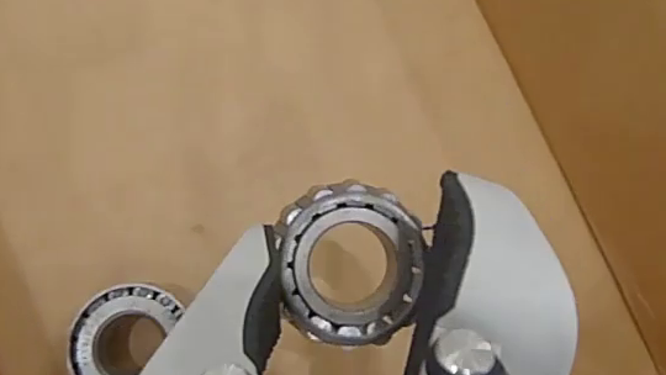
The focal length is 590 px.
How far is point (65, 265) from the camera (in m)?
0.187
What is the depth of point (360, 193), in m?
0.123
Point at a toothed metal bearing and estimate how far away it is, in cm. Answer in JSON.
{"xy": [368, 320], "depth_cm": 12.5}
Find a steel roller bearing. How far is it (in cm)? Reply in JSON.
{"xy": [99, 365], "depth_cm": 17.3}
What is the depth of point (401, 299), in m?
0.125
